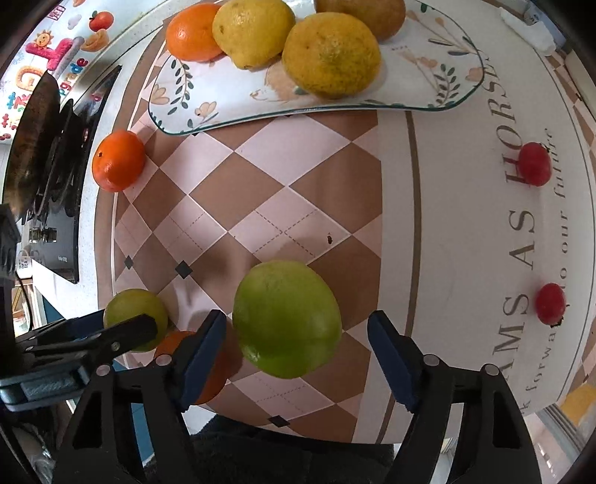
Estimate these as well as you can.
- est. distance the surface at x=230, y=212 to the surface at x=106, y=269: 193 millimeters
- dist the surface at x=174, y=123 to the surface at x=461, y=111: 218 millimeters
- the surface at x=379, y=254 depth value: 130 millimeters
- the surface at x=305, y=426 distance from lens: 145 millimeters
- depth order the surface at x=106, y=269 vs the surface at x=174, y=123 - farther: The surface at x=106, y=269
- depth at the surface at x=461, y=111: 108 millimeters
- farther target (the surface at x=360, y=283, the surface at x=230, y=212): The surface at x=230, y=212
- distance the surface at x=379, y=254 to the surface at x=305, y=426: 145 millimeters
